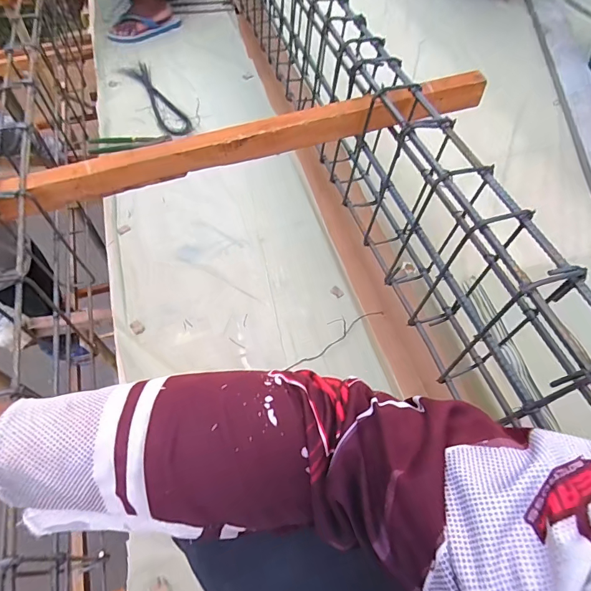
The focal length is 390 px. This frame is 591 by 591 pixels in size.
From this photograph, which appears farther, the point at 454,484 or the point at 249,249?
the point at 249,249

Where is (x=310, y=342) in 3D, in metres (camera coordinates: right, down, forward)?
(0.031, 0.097, 0.802)

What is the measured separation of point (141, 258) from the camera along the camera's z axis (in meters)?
0.90

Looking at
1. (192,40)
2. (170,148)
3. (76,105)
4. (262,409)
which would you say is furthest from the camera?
(192,40)

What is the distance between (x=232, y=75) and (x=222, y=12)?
0.52 m

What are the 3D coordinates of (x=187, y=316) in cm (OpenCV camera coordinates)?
(-22.8, 4.4, 82.8)

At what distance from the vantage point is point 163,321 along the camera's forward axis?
817 millimetres

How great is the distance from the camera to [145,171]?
736 millimetres

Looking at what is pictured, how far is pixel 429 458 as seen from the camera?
197 millimetres

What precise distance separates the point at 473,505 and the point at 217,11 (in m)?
2.03

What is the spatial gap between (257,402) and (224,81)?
142.4 cm

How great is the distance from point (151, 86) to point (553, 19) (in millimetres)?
1562

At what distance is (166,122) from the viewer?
1.19 m

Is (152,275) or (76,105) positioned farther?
(76,105)

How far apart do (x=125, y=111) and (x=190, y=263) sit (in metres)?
0.66

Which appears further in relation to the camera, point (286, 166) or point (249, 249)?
point (286, 166)

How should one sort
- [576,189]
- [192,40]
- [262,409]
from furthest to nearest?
[192,40] > [576,189] > [262,409]

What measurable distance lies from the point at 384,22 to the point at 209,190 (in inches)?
48.75

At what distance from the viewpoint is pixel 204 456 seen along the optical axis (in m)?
0.21

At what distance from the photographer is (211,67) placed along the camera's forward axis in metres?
1.42

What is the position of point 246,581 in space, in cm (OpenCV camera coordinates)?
(-3.7, 21.7, 29.6)

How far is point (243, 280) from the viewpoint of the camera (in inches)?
34.64

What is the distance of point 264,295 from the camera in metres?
0.86
